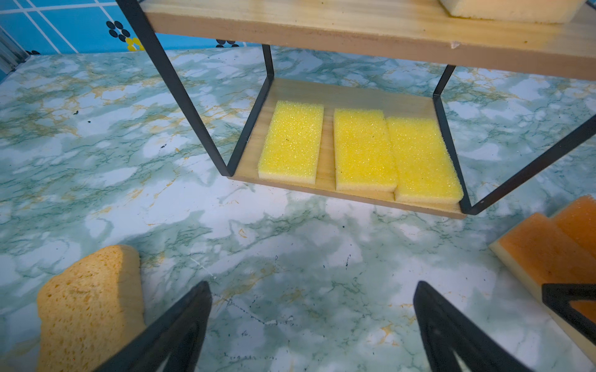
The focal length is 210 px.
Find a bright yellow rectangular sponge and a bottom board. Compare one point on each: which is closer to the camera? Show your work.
Bright yellow rectangular sponge: at (288, 160), depth ≈ 24.5 cm
Bottom board: at (334, 96), depth ≈ 34.6 cm
Depths: 24.5 < 34.6
Answer: bright yellow rectangular sponge
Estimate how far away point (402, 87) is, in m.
0.381
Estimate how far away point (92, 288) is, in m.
0.174
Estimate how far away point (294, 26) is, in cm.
11.7
